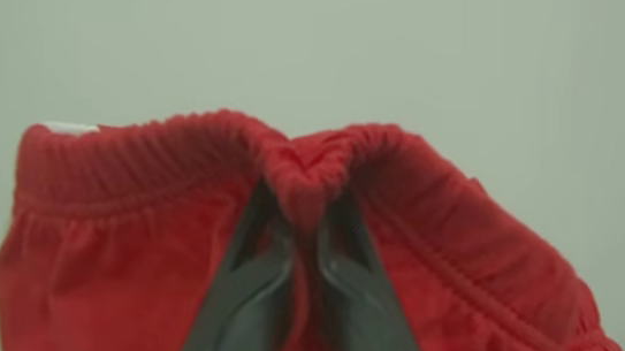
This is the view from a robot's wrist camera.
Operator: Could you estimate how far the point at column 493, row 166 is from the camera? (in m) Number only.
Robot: 0.594
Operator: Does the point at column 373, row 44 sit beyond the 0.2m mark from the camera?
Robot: yes
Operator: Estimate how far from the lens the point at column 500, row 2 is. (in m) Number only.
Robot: 0.557
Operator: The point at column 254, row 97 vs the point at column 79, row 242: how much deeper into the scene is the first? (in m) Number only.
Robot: 0.359
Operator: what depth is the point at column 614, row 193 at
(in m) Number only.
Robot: 0.664
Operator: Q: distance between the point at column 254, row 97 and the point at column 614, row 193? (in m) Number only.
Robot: 0.454
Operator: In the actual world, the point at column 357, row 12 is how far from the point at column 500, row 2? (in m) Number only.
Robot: 0.158
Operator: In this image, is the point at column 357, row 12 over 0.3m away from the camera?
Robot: yes
